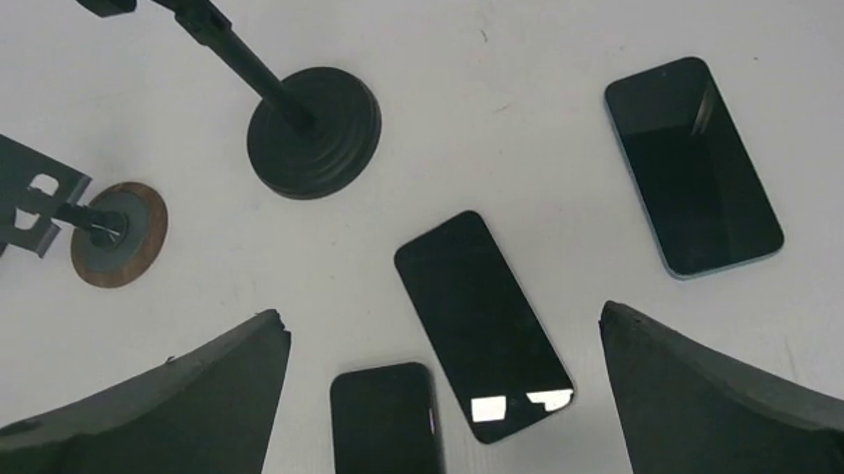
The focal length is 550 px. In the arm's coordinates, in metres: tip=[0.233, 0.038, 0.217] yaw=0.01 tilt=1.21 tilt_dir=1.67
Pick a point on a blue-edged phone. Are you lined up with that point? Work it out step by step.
Blue-edged phone: pixel (693, 167)
Where the gripper would land if it went straight down: (527, 381)
Gap right in the picture ≈ 0.112 m
Gap up in the picture ≈ 0.129 m
Picture right, in the arm's axes = (cos(yaw), sin(yaw)) = (cos(0.01), sin(0.01)) = (1.000, 0.010)
Picture up, in the arm's axes = (-sin(yaw), cos(yaw)) = (-0.010, 1.000)
Move = gap right * picture right + gap up * picture up = 0.112 * (1.000, 0.010) + 0.129 * (-0.010, 1.000) = (0.111, 0.130) m
New position = tip + move = (0.233, 0.038) + (0.111, 0.130) = (0.344, 0.168) m
Length of the move = sqrt(0.111^2 + 0.130^2) = 0.171 m
Lined up (within 0.02 m)? 0.171 >= 0.02, so no
